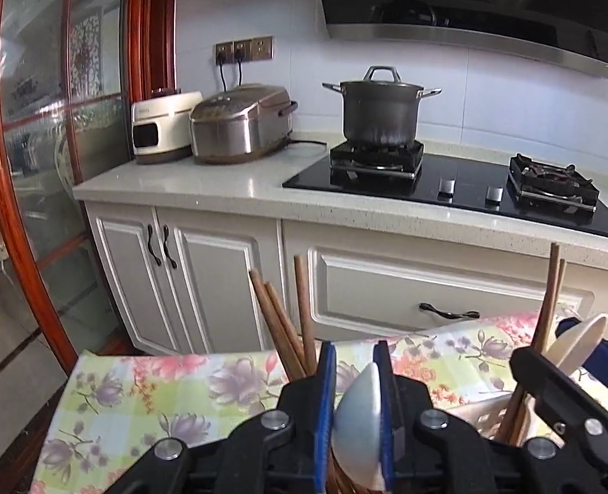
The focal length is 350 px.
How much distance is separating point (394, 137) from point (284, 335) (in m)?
0.723

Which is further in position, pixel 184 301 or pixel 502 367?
pixel 184 301

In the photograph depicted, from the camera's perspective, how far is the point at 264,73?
1.191 m

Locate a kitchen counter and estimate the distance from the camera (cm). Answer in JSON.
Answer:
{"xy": [221, 190], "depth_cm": 78.4}

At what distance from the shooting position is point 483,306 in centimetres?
64.0

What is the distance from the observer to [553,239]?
19.78 inches

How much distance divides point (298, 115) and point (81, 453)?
118.9 cm

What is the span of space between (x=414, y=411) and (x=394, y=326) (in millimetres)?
705

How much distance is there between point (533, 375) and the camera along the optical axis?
108 mm

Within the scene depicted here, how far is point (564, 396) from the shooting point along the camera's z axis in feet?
0.303

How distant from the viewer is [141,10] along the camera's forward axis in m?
1.123

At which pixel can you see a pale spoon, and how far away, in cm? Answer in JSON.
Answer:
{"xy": [359, 428], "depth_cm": 8.6}

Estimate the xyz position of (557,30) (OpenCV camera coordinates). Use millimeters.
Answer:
(667, -628, 637)

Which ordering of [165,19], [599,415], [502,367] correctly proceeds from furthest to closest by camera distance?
[165,19], [502,367], [599,415]

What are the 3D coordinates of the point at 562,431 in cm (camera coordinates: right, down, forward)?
(8.9, 6.5, 8.5)

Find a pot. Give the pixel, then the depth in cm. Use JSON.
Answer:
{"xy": [382, 107], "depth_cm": 75.5}

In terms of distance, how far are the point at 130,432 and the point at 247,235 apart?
528 mm

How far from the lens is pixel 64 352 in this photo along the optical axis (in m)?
1.095

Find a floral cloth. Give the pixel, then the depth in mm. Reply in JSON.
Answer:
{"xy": [141, 404], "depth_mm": 367}

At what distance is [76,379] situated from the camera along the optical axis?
0.396 meters

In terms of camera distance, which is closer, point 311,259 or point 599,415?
point 599,415

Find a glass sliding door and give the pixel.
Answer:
(55, 149)

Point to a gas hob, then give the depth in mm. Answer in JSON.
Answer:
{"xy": [459, 190], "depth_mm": 709}
